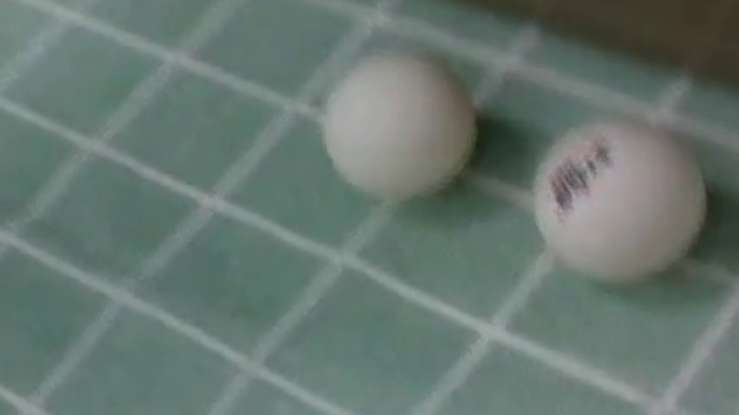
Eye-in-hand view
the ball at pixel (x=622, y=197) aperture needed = 4.1 centimetres
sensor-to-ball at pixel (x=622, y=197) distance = 37.5 centimetres
